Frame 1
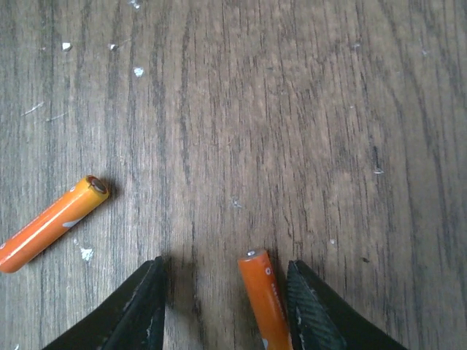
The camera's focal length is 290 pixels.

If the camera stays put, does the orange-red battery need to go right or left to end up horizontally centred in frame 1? right
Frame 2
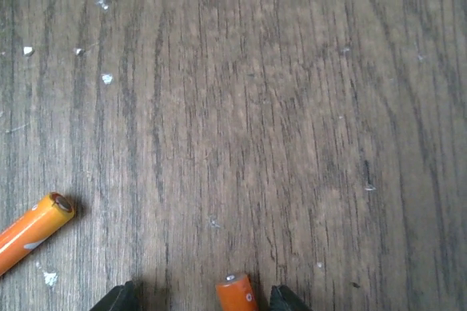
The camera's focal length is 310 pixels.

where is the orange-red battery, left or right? left
